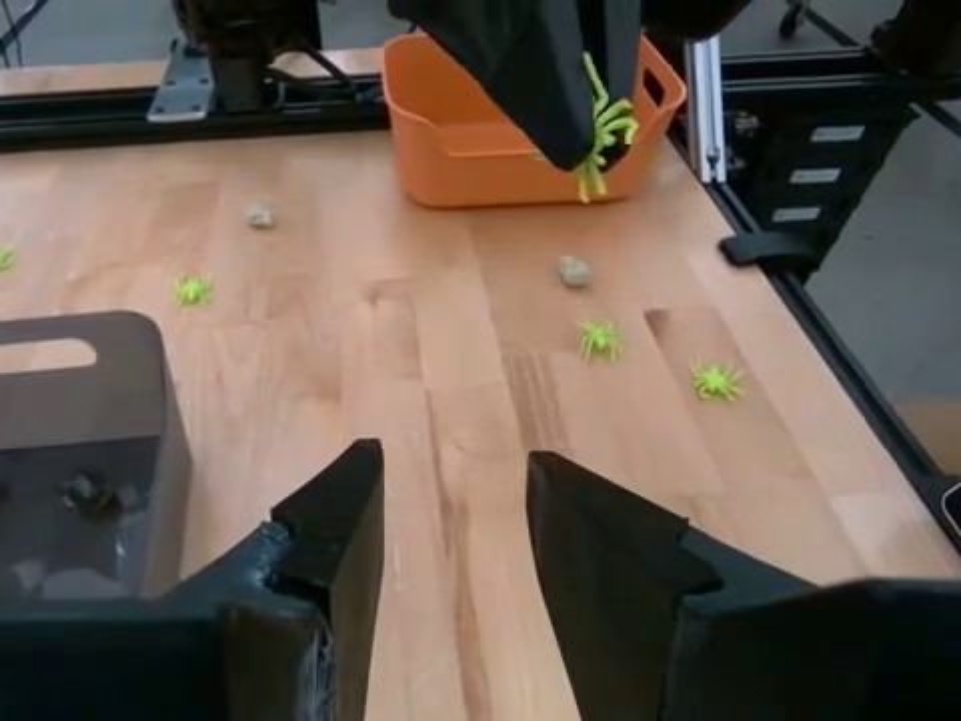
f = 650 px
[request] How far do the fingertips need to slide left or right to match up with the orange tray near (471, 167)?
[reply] Right: 4.6 cm.
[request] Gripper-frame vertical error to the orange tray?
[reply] Up: 3.1 cm.
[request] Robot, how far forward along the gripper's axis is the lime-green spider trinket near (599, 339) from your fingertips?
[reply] About 27.3 cm.
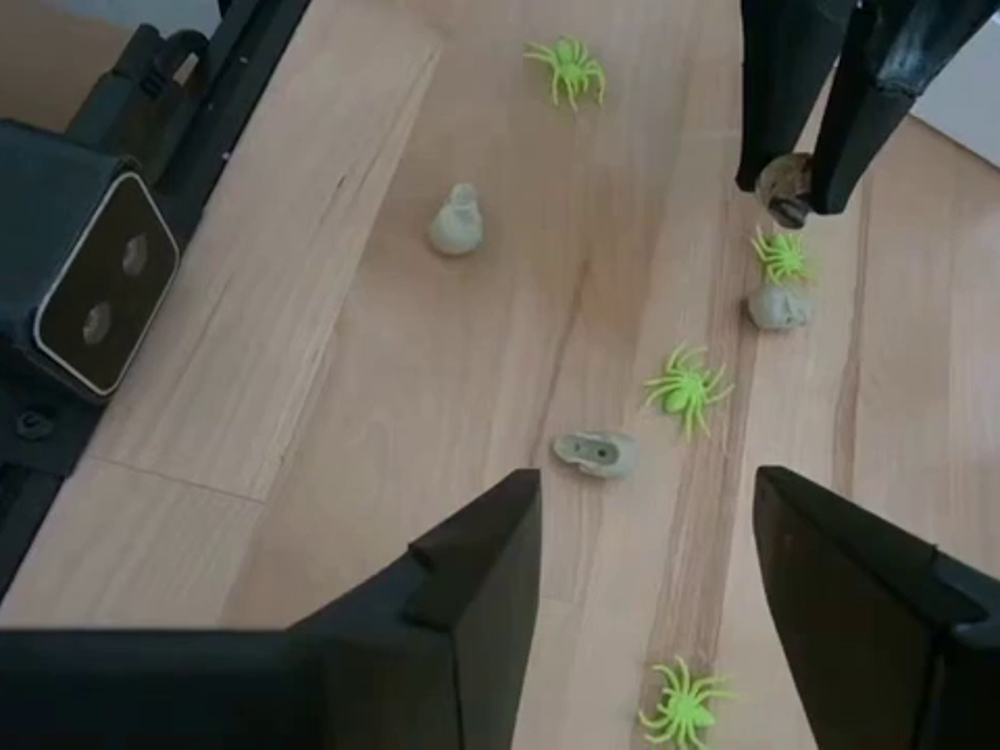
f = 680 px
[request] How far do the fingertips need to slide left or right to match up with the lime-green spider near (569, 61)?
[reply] Left: 1.4 cm.
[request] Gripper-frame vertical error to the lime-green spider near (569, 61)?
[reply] Up: 7.7 cm.
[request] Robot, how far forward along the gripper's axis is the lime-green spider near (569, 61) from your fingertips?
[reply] About 18.3 cm.
